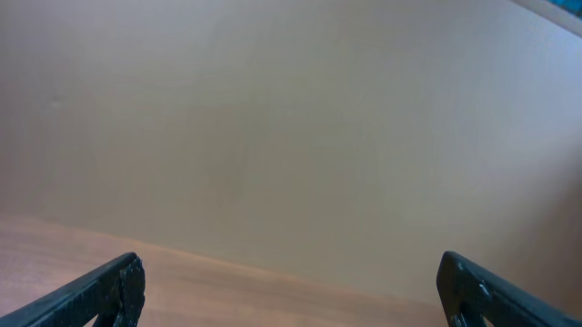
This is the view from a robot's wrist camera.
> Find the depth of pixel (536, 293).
Somewhere near 79.0 cm.
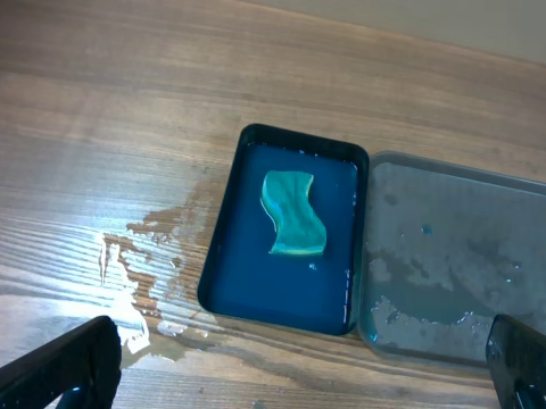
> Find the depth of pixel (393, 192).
Somewhere near 53.7 cm.
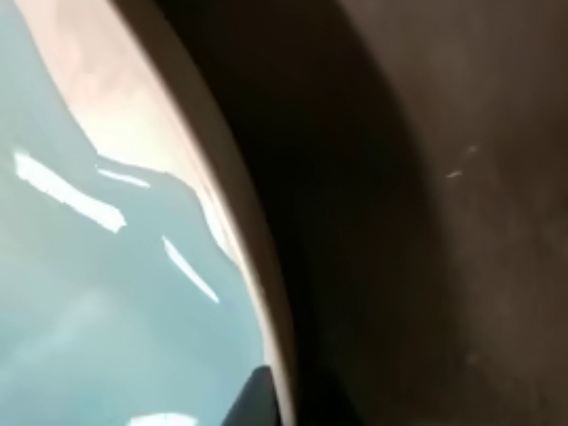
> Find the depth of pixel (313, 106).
Somewhere near 8.6 cm.
